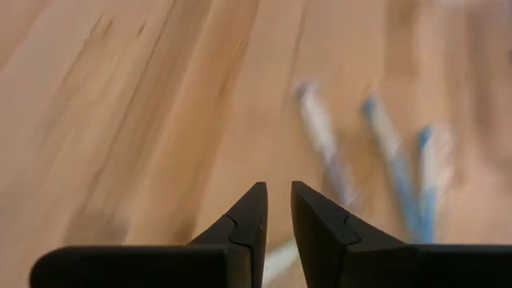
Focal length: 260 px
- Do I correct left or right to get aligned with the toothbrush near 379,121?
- The toothbrush near 379,121? right.
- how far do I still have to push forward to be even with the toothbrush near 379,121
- 12.7 cm or so.
